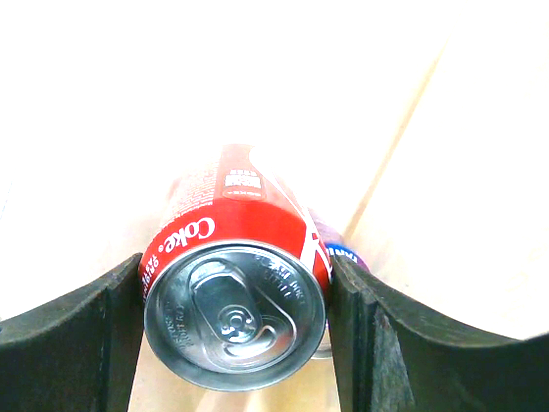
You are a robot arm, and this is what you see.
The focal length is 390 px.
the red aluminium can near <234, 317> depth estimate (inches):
4.3
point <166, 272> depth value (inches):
4.2
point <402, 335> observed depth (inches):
2.9
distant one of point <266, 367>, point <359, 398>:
point <266, 367>
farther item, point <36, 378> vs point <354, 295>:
point <354, 295>
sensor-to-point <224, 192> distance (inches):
4.8
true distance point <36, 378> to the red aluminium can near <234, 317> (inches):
2.2
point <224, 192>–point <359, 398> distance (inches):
2.8
